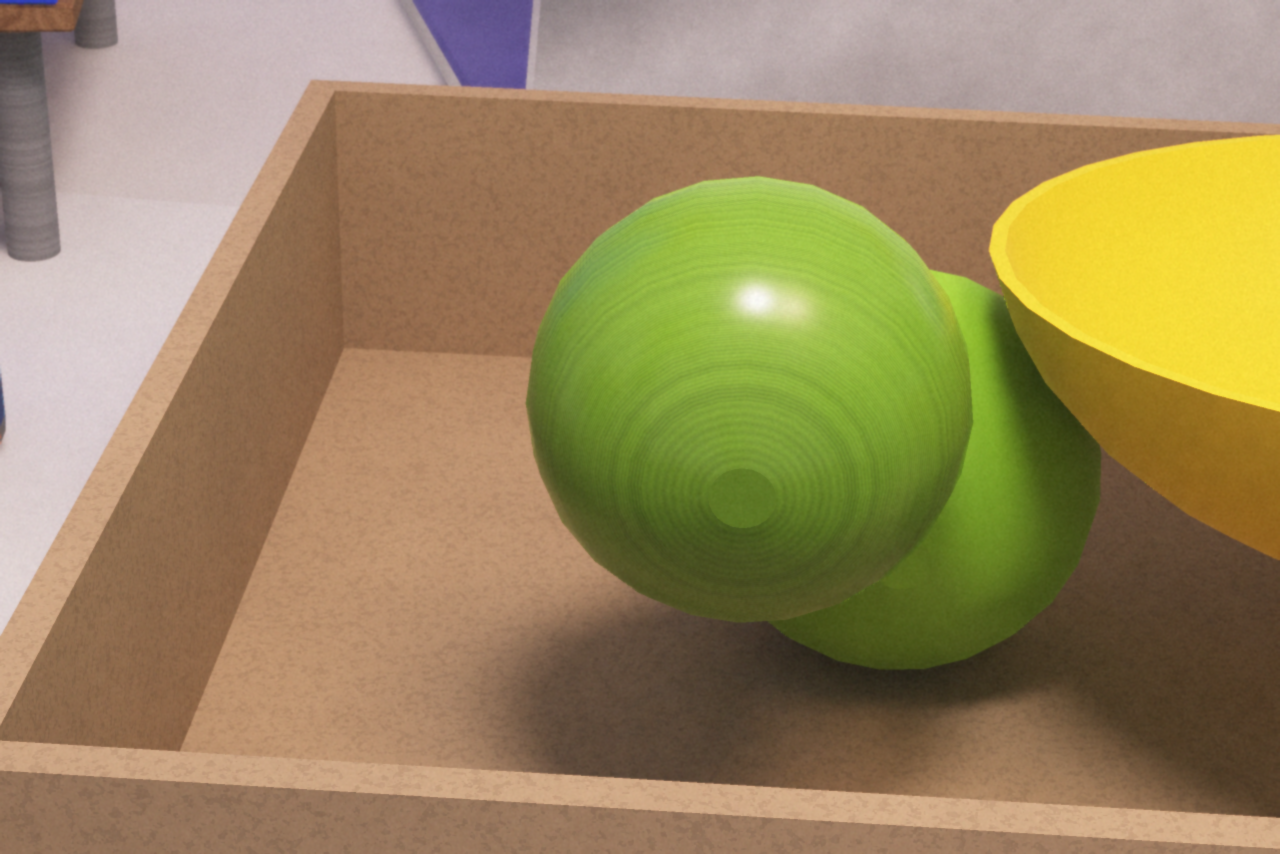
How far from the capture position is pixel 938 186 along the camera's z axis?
623mm

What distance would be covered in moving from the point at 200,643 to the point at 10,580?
0.071 meters

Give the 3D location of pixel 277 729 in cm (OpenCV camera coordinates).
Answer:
(-7.3, 6.1, 49.9)

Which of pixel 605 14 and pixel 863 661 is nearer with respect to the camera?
pixel 863 661

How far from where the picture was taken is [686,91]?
0.723 metres

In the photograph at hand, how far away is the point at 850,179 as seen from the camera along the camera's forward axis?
2.045 ft

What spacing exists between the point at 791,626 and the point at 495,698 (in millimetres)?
63

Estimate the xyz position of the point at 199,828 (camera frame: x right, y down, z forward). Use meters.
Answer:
(-0.065, 0.059, 0.366)

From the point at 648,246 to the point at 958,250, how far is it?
0.225 m

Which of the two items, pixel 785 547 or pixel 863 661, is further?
pixel 863 661

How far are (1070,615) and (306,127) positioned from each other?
8.52 inches

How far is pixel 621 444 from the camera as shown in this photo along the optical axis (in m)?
0.414

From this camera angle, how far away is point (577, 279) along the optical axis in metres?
0.429

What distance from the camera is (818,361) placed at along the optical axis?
406 mm

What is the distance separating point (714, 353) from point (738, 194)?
35mm

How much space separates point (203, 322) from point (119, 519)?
0.074 meters

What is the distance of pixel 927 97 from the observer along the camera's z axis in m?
0.748

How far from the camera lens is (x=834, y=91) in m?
0.737

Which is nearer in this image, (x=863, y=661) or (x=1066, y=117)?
(x=863, y=661)

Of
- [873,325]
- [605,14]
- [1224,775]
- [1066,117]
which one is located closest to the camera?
[873,325]

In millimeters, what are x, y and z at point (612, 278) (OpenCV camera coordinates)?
(-5, -25, 420)

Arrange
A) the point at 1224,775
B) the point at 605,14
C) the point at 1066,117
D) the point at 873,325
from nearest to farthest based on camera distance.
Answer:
the point at 873,325, the point at 1224,775, the point at 1066,117, the point at 605,14

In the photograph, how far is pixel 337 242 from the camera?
63.7 centimetres
